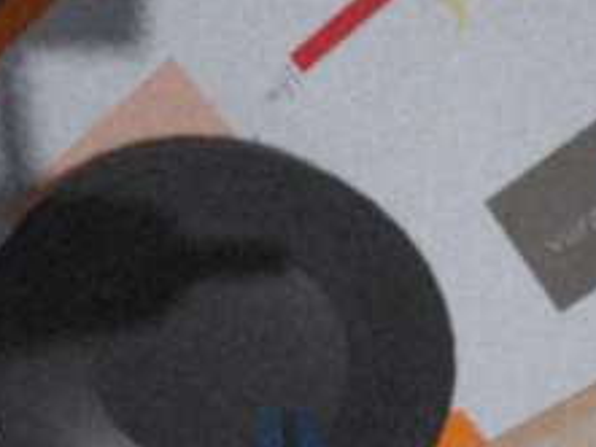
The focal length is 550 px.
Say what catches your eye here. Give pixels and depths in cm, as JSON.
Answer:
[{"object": "plate", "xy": [200, 340], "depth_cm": 27.3}]

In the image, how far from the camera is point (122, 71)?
24.6 cm

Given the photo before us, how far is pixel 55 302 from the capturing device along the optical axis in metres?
0.257

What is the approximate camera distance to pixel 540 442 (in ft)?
0.984

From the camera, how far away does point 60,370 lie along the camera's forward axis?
267 millimetres

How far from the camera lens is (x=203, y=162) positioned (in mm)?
235

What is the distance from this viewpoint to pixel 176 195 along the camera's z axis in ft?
0.802

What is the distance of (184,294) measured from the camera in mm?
267

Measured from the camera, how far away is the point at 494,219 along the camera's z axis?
0.270 metres
